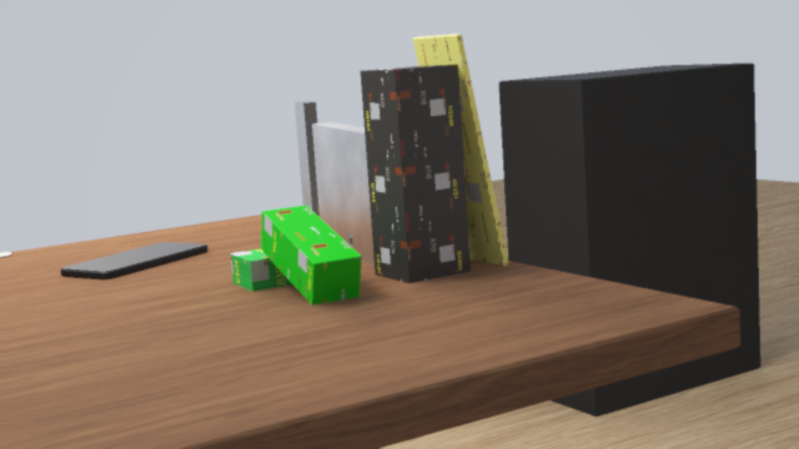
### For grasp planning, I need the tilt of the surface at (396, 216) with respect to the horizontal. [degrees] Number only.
90

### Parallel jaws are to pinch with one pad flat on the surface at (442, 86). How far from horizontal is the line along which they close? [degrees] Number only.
0

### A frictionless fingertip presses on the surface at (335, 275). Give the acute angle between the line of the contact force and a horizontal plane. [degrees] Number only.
17

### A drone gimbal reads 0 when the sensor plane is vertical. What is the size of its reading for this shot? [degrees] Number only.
9

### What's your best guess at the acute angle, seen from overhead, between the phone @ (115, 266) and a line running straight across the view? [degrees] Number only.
57

